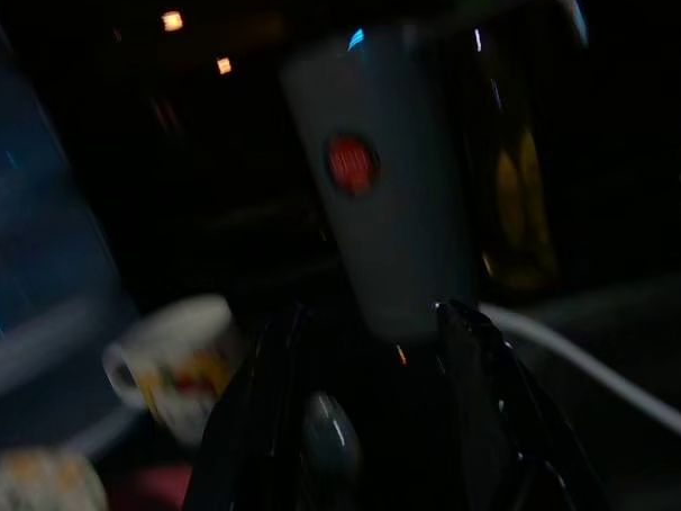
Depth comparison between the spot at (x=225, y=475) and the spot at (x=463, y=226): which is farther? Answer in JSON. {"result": "spot at (x=463, y=226)"}
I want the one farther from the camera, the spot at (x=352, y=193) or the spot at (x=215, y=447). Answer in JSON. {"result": "spot at (x=352, y=193)"}
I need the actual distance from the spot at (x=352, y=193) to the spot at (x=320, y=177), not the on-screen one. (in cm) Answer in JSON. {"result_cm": 2.9}
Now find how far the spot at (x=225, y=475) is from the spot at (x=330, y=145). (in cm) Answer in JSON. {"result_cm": 30.5}
